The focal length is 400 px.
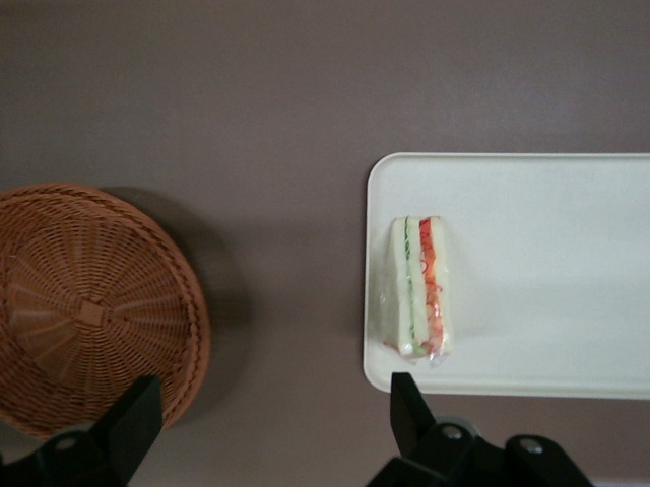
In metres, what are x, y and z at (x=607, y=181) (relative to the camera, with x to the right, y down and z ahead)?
(0.288, -0.070, 0.402)

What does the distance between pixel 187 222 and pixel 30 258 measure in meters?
0.18

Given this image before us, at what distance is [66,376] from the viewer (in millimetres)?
466

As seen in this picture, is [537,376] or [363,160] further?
[537,376]

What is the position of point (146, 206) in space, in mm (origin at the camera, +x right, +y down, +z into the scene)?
(-200, -47, 434)

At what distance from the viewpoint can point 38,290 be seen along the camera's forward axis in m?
0.45

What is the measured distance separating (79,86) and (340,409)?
0.46m

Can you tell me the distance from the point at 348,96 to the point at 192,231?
22.2cm

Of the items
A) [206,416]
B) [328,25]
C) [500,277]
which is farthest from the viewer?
[206,416]

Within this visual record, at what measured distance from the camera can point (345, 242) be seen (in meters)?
0.43

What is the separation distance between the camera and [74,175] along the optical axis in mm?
431

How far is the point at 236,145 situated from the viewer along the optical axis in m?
0.42

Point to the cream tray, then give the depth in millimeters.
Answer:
[548, 274], 424 millimeters

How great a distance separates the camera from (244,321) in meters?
0.46

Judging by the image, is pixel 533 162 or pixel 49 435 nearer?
pixel 533 162

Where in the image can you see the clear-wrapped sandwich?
[420,286]

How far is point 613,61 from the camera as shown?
1.253ft

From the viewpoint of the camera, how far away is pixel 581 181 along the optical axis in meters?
0.40

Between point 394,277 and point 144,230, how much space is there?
0.812 ft

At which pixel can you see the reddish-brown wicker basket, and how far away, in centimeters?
(81, 305), 44.4 centimeters
